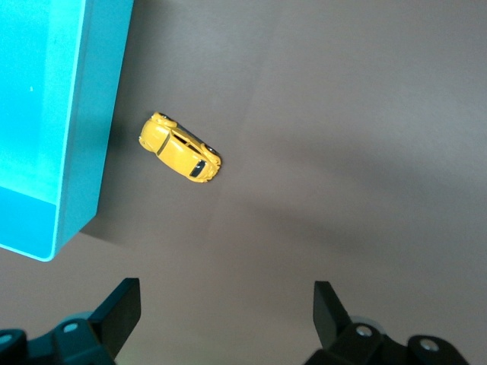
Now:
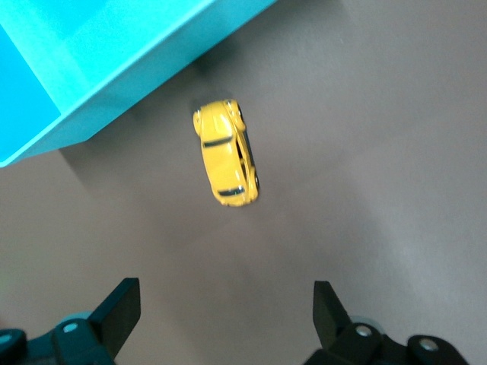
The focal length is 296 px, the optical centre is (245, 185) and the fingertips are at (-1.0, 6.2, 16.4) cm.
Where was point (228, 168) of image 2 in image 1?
[180, 155]
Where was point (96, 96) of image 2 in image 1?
[67, 177]
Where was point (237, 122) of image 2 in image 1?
[167, 123]
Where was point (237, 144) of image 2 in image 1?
[176, 136]
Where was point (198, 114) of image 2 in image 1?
[141, 139]
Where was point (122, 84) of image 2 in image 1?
[77, 155]
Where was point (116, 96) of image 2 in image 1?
[83, 167]
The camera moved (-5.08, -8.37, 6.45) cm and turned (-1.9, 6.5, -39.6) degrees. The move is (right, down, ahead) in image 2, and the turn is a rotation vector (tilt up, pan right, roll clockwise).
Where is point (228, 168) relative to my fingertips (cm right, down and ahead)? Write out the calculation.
Match in image 1: (180, 155)
Lens distortion: small
Corrected for the turn = (180, 155) rotated by (1.9, -6.5, 39.6) degrees = (185, 98)
Parallax in y = 98 - 168 = -70 px
Pixels from centre = 98 - 185 = -87 px
Depth = (focal length · move down - pixels from centre · move ahead) / parallax = (296 · (-8.37) - (-87) · 6.45) / (-70) = (-2477.52 - (-561.15)) / (-70) = -1916.37 / (-70) = 27.4 cm
Right of the camera = (x - centre x) · depth / focal length = (228 - 245) · 27.4 / 296 = -1.6 cm
Down from the camera = (y - centre y) · depth / focal length = (168 - 185) · 27.4 / 296 = -1.6 cm
From the fingertips = (right, down, depth) - fingertips = (-1.6, -1.6, 27.4) - (-1.0, 6.2, 16.4) = (-0.6, -7.8, 11.0) cm
Would closing now pinch that exact spot? no
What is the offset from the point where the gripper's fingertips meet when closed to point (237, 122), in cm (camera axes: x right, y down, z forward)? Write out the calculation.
Match in image 1: (167, 123)
Lens distortion: small
Corrected for the turn = (167, 123) rotated by (1.9, -6.5, 39.6) degrees = (195, 63)
Parallax in y = 63 - 122 = -59 px
Pixels from centre = 63 - 185 = -122 px
Depth = (focal length · move down - pixels from centre · move ahead) / parallax = (296 · (-8.37) - (-122) · 6.45) / (-59) = (-2477.52 - (-786.9)) / (-59) = -1690.62 / (-59) = 28.7 cm
Right of the camera = (x - centre x) · depth / focal length = (237 - 245) · 28.7 / 296 = -0.8 cm
Down from the camera = (y - centre y) · depth / focal length = (122 - 185) · 28.7 / 296 = -6.1 cm
From the fingertips = (right, down, depth) - fingertips = (-0.8, -6.1, 28.7) - (-1.0, 6.2, 16.4) = (0.2, -12.3, 12.3) cm
Would closing now pinch that exact spot? no
